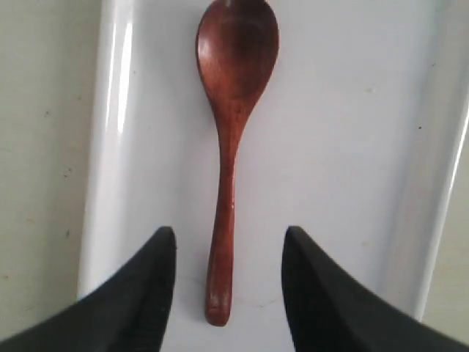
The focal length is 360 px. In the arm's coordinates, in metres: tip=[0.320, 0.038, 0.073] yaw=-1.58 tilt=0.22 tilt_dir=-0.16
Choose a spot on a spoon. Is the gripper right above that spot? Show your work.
Spoon: pixel (237, 42)
Where the gripper would land: (225, 199)
Offset right in the image ≈ 0.003 m
Offset up in the image ≈ 0.080 m
Image right, in the arm's axes = (cos(yaw), sin(yaw)) = (cos(-1.58), sin(-1.58)) = (-0.009, -1.000)
Image up, in the arm's axes = (-sin(yaw), cos(yaw)) = (1.000, -0.009)
Move = offset right * image right + offset up * image up = 0.003 * (-0.009, -1.000) + 0.080 * (1.000, -0.009) = (0.080, -0.004) m
Goal = tip + move = (0.320, 0.038) + (0.080, -0.004) = (0.400, 0.034) m
Distance to move = sqrt(0.080^2 + (-0.004)^2) = 0.080 m
Lined up (within 0.02 m)? 0.080 >= 0.02, so no
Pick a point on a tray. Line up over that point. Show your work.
Tray: pixel (355, 131)
Where the gripper would land: (225, 199)
Offset right in the image ≈ 0.073 m
Offset up in the image ≈ 0.038 m
Image right, in the arm's axes = (cos(yaw), sin(yaw)) = (cos(-1.58), sin(-1.58)) = (-0.009, -1.000)
Image up, in the arm's axes = (-sin(yaw), cos(yaw)) = (1.000, -0.009)
Move = offset right * image right + offset up * image up = 0.073 * (-0.009, -1.000) + 0.038 * (1.000, -0.009) = (0.037, -0.073) m
Goal = tip + move = (0.320, 0.038) + (0.037, -0.073) = (0.357, -0.035) m
Distance to move = sqrt(0.037^2 + (-0.073)^2) = 0.082 m
Lined up to begin with (within 0.02 m)? 0.082 >= 0.02, so no
